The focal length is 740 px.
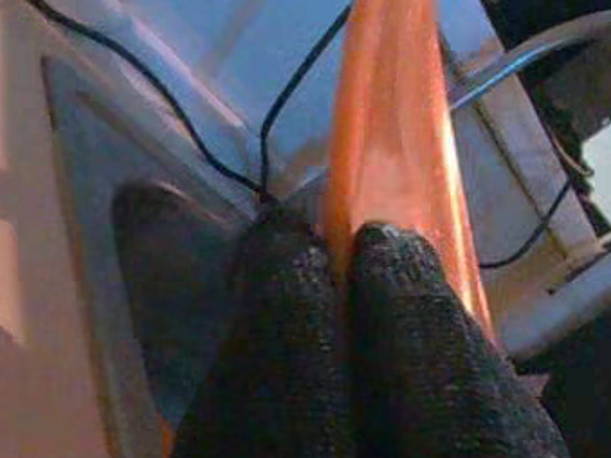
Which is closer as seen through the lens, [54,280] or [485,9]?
[54,280]

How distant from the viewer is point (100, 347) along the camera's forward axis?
0.262 m

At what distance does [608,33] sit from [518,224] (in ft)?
0.785

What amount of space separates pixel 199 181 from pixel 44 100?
167mm

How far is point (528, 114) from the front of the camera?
613mm

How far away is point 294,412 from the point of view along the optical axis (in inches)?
2.41

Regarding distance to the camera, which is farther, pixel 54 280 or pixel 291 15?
pixel 291 15

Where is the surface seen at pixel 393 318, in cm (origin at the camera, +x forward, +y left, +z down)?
(7.3, -0.9, 0.9)

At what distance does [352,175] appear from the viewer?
0.316ft

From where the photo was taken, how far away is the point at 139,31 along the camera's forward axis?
478 millimetres

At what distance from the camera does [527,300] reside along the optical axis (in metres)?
0.736

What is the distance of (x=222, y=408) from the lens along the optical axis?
64mm

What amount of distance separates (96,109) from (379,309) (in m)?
0.363

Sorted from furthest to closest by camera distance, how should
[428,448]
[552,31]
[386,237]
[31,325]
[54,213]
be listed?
[552,31]
[54,213]
[31,325]
[386,237]
[428,448]

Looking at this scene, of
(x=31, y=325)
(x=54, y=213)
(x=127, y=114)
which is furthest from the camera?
(x=127, y=114)

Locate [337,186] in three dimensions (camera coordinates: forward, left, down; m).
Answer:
(0.096, -0.004, -0.005)

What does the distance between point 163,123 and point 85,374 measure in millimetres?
293

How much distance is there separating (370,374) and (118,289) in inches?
9.75

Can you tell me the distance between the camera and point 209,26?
493 mm

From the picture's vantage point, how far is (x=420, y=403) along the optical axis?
66 millimetres

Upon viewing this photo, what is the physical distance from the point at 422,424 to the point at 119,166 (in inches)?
13.85

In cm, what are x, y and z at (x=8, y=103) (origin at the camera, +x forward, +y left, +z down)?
(31.6, 13.3, -5.6)
